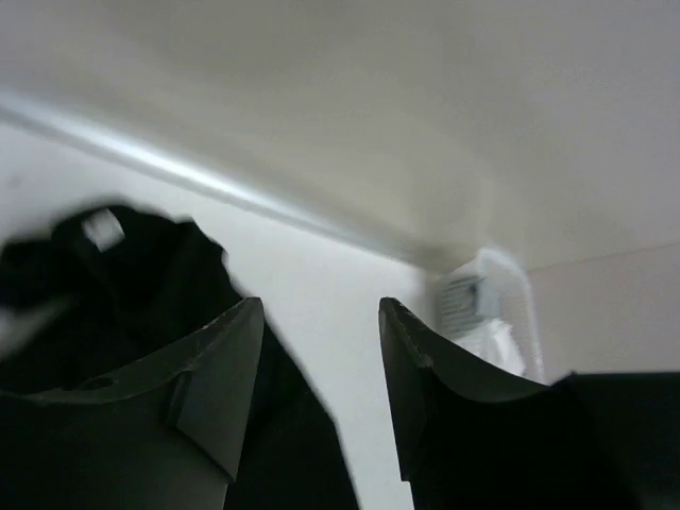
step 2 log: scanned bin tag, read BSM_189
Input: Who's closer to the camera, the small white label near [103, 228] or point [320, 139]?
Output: The small white label near [103, 228] is the nearer one.
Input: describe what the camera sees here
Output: A blurry view past two dark gripper fingers of a black cloth with a small pale patch on a white surface, with a whitish container holding grey and white items off to the right.
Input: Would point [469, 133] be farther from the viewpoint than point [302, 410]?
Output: no
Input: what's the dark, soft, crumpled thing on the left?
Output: black cloth, probably a garment
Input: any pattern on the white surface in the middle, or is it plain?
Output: It looks plain white with no visible pattern.
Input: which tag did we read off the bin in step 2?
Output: The bin tag read BSM_189.
